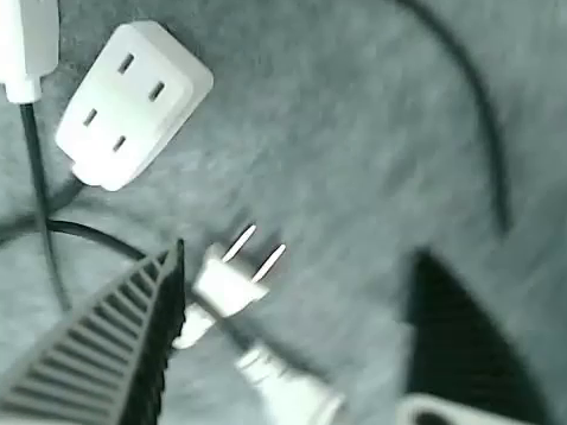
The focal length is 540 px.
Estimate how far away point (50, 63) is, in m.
0.165
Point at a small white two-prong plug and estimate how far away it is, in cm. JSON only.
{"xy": [225, 283], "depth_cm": 17.7}
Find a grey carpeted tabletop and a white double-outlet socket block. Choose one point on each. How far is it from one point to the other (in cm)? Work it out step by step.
Grey carpeted tabletop: at (374, 131), depth: about 15.8 cm
White double-outlet socket block: at (131, 106), depth: about 15.1 cm
Difference in the image plane: about 7.0 cm
Depth difference = 15.8 - 15.1 = 0.7 cm
Total distance = sqrt(difference in the image plane^2 + depth difference^2) = sqrt(7.0^2 + 0.7^2) = 7.0 cm
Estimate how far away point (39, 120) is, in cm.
17.4
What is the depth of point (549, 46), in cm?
14.3
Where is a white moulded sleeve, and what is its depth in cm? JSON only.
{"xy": [290, 405], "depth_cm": 19.1}
